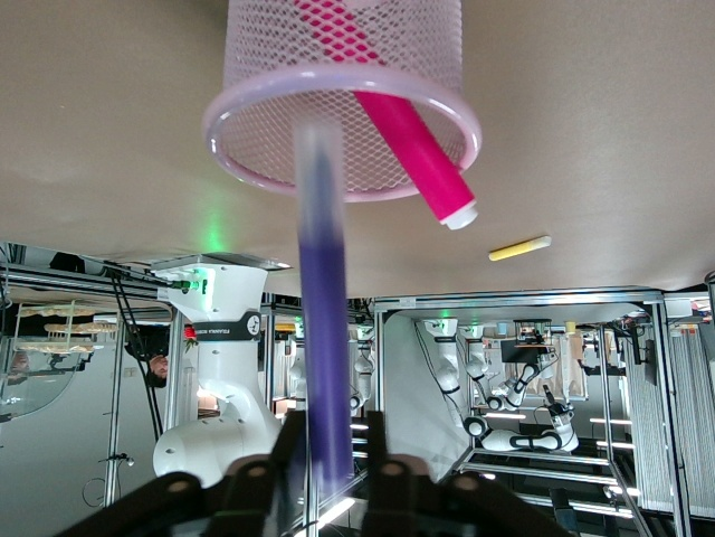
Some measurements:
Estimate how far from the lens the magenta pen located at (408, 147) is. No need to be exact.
15 cm.

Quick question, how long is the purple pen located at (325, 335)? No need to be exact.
12 cm.

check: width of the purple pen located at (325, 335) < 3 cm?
Yes.

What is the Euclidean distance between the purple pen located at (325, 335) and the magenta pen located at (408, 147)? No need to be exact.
7 cm.

